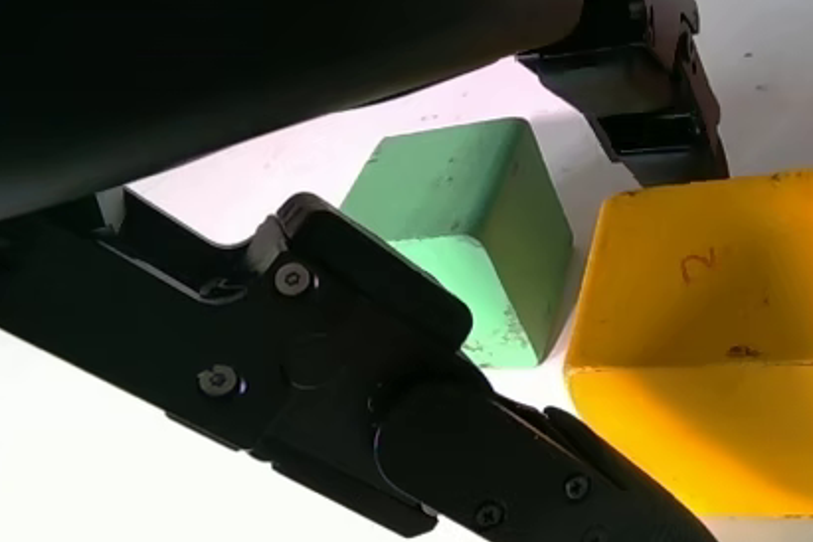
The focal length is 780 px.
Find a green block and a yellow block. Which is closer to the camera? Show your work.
Green block: pixel (461, 198), depth: about 17.9 cm
Yellow block: pixel (707, 364), depth: about 13.0 cm
Comparison: 13.0 < 17.9
Closer: yellow block
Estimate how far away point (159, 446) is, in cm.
23.7
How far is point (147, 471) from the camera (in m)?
0.231
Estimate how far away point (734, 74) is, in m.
0.273
